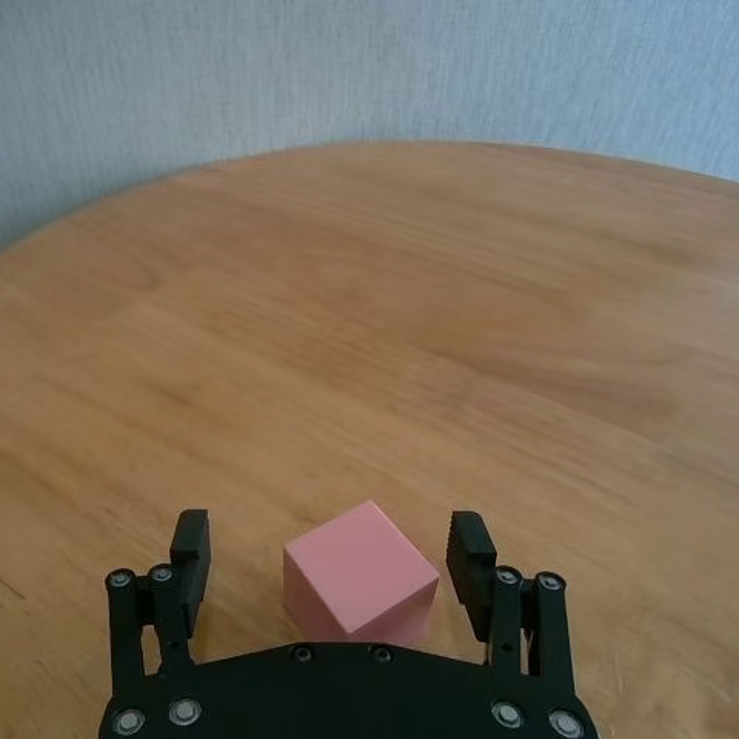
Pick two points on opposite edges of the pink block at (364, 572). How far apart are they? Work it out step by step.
True span ≈ 4.1 cm
Endpoints: (283, 568), (438, 576)
Apparent span = sqrt((438 - 283)^2 + (576 - 568)^2) = 155 px
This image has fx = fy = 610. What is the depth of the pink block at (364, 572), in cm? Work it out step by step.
Depth = focal length * true span / apparent span = 610 * 4.1 / 155 = 16.1 cm
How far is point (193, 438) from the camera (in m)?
0.235
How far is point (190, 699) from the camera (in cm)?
10.1
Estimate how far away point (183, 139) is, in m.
0.439
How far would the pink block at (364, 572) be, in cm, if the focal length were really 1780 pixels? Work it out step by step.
Depth = focal length * true span / apparent span = 1780 * 4.1 / 155 = 47.1 cm
